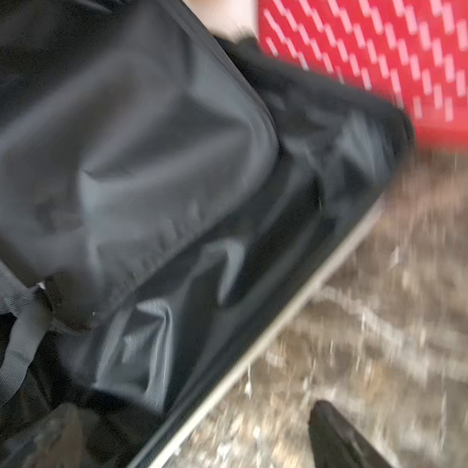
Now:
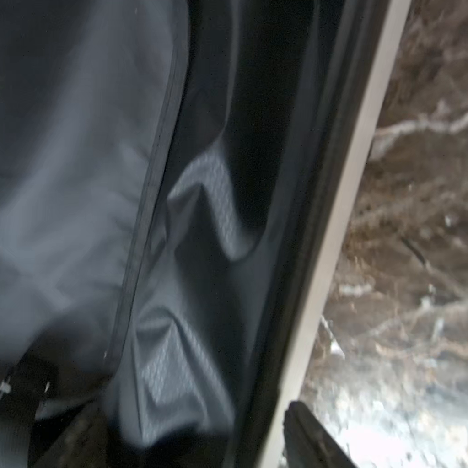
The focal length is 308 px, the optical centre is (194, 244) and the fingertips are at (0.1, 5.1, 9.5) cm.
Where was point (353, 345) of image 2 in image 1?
[258, 391]
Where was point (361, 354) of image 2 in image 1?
[260, 398]
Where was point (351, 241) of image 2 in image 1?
[283, 334]
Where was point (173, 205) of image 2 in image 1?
[205, 253]
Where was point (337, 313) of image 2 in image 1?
[258, 369]
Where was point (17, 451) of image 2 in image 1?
[36, 339]
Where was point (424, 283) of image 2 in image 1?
[308, 374]
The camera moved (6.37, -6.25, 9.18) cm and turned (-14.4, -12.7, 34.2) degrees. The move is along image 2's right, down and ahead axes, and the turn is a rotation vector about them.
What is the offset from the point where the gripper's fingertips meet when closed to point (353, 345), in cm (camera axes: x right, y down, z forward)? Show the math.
In image 1: (258, 391)
Lens distortion: small
Without the rotation = (258, 391) rotated by (14.4, 12.7, -34.2) degrees = (377, 236)
Shift in y = 236 - 345 = -109 px
Pixels from centre = 236 - 244 = -8 px
Depth = (focal length * move down - pixels from centre * move ahead) / shift = (308 * (-6.25) - (-8) * 9.18) / (-109) = (-1925 - (-73.44)) / (-109) = -1851.56 / (-109) = 17.0 cm
Right of the camera: about 8.8 cm
Down from the camera: about 5.2 cm
From the fingertips = (right, down, depth) - fingertips = (8.8, 5.2, 17.0) - (0.1, 5.1, 9.5) = (8.7, 0.1, 7.5) cm
Is that point where the fingertips would close? no
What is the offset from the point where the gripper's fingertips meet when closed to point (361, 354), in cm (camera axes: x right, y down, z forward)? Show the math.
In image 1: (260, 398)
Lens distortion: small
Without the rotation = (260, 398) rotated by (14.4, 12.7, -34.2) degrees = (382, 241)
Shift in y = 241 - 354 = -113 px
Pixels from centre = 241 - 244 = -3 px
Depth = (focal length * move down - pixels from centre * move ahead) / shift = (308 * (-6.25) - (-3) * 9.18) / (-113) = (-1925 - (-27.54)) / (-113) = -1897.46 / (-113) = 16.8 cm
Right of the camera: about 9.2 cm
Down from the camera: about 5.6 cm
From the fingertips = (right, down, depth) - fingertips = (9.2, 5.6, 16.8) - (0.1, 5.1, 9.5) = (9.1, 0.5, 7.3) cm
Is that point where the fingertips would close? no
